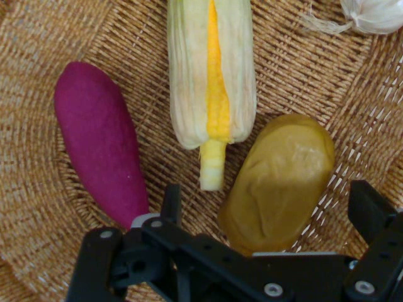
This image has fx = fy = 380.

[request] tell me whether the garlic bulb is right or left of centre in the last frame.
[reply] right
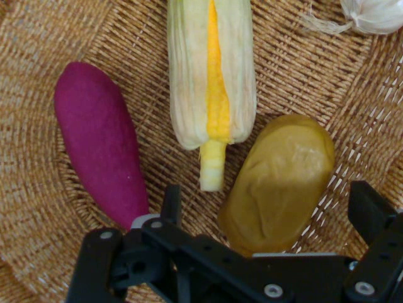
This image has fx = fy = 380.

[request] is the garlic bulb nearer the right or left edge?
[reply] right
